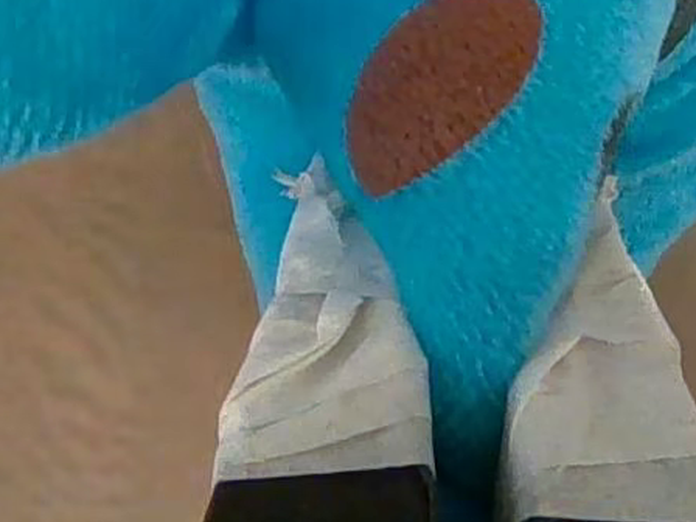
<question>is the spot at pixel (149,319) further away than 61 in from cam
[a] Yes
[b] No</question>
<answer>b</answer>
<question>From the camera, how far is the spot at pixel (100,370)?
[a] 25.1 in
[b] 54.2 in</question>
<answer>a</answer>
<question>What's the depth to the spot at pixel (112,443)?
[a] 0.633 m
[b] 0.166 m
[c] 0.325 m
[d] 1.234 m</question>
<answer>a</answer>
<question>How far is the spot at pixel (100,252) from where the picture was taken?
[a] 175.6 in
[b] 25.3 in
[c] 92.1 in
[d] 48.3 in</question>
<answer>b</answer>
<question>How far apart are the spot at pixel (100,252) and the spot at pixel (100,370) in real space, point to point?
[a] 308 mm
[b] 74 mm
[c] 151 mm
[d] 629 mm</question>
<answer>b</answer>
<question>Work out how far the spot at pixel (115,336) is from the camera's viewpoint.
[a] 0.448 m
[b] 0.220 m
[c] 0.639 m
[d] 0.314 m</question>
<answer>c</answer>
